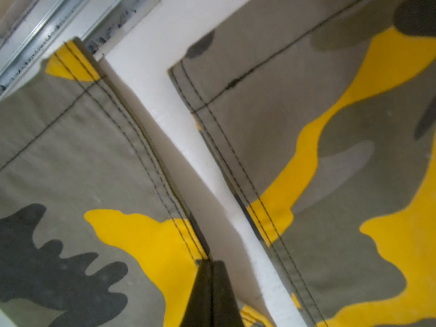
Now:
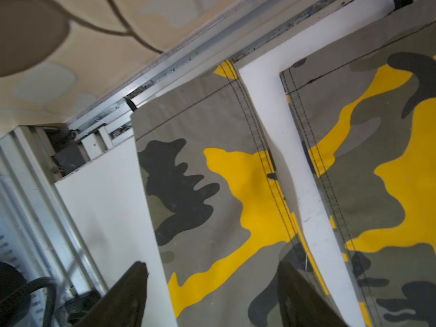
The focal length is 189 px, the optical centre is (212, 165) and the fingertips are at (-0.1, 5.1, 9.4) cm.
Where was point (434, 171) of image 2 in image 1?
out of view
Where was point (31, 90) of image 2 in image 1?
out of view
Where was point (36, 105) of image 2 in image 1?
out of view
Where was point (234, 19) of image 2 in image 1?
out of view
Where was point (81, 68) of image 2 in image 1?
out of view
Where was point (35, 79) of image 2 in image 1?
out of view
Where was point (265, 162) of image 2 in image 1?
[189, 239]
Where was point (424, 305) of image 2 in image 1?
out of view
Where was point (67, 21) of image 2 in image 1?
out of view
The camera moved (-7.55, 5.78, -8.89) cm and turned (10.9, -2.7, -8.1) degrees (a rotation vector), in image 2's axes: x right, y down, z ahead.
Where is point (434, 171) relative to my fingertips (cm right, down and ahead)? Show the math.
Same point in image 1: out of view, so can't triangulate
Depth ≈ 17.1 cm
Right of the camera = (x - centre x) × depth / focal length = (434 - 212) × 17.1 / 189 = 20.1 cm
Down from the camera = (y - centre y) × depth / focal length = (171 - 165) × 17.1 / 189 = 0.5 cm
From the fingertips = (right, down, depth) - fingertips = (20.1, 0.5, 17.1) - (-0.1, 5.1, 9.4) = (20.2, -4.6, 7.7) cm
Between the fingers? no
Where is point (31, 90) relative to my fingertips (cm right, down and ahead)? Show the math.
Same point in image 1: out of view, so can't triangulate
Depth ≈ 18.9 cm
Right of the camera ≈ -18.2 cm
Down from the camera ≈ -7.1 cm
From the fingertips = (right, down, depth) - fingertips = (-18.2, -7.1, 18.9) - (-0.1, 5.1, 9.4) = (-18.1, -12.2, 9.5) cm
Between the fingers? no
